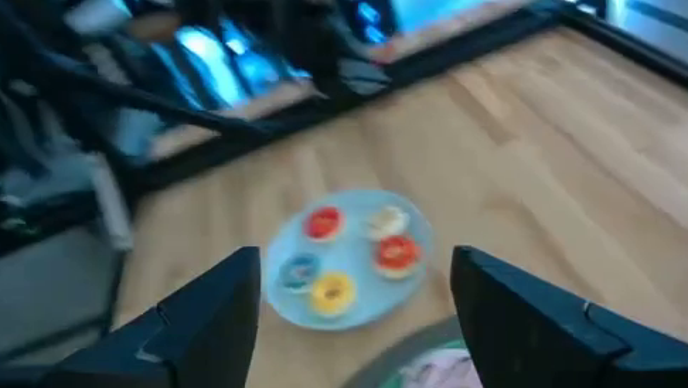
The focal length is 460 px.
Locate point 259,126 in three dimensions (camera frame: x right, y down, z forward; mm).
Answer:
(-133, -106, 723)

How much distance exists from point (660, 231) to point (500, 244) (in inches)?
5.28

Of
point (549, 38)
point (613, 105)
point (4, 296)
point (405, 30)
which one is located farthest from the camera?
point (4, 296)

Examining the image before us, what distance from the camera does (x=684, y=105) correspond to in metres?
0.515

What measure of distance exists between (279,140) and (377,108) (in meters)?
0.161

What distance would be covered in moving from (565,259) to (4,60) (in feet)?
2.289

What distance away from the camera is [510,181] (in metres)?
0.515

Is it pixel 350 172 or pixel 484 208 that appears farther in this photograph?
pixel 350 172

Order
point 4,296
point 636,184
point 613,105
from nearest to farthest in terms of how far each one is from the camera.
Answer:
point 636,184 → point 613,105 → point 4,296

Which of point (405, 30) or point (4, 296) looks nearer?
point (405, 30)

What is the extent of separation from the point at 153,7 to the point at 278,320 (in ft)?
1.040

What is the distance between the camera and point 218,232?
2.003 ft

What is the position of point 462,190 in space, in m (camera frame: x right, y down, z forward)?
(0.133, -0.004, 0.528)

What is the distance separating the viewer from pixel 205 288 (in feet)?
0.266

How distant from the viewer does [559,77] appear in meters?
0.619

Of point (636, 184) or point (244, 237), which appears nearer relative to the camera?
point (636, 184)

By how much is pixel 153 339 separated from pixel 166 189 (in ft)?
2.367

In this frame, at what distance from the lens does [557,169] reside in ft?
1.663

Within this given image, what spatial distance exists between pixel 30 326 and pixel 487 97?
201.0cm

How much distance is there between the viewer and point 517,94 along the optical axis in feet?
2.044

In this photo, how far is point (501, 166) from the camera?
0.537m

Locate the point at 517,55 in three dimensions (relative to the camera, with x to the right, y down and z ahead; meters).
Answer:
(0.253, -0.202, 0.687)

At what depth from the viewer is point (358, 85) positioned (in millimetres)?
712
